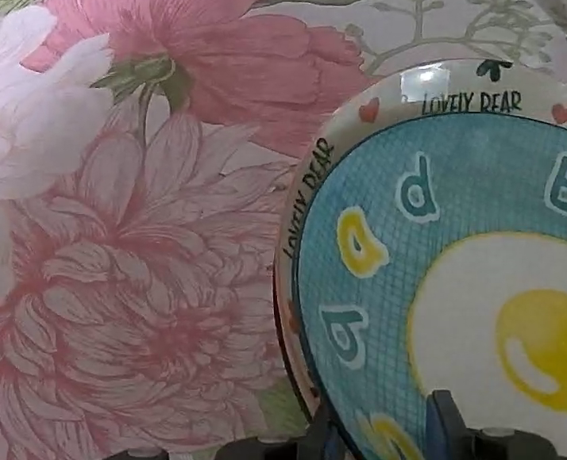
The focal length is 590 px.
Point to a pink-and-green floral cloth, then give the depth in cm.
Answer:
(2, 195), 23.1 cm

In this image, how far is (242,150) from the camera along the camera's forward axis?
25.4 cm

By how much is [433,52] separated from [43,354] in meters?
0.23

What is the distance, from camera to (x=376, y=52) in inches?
11.32

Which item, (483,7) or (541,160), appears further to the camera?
(483,7)

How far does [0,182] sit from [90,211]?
0.148 feet

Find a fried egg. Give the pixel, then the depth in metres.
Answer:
[541, 289], 0.194 metres

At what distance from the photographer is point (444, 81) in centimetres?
20.5

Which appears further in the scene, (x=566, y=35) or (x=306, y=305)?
(x=566, y=35)

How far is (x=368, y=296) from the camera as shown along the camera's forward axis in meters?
0.18

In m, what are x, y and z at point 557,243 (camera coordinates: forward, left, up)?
(0.203, -0.101, -0.004)

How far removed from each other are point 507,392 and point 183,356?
4.59 inches

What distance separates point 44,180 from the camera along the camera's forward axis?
23.6cm

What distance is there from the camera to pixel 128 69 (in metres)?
0.26

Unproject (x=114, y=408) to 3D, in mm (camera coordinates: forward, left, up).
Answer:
(205, 64, -64)

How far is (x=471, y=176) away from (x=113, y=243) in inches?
5.49

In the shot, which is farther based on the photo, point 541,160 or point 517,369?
point 541,160

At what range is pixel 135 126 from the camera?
0.827ft

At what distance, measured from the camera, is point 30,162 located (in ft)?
0.78
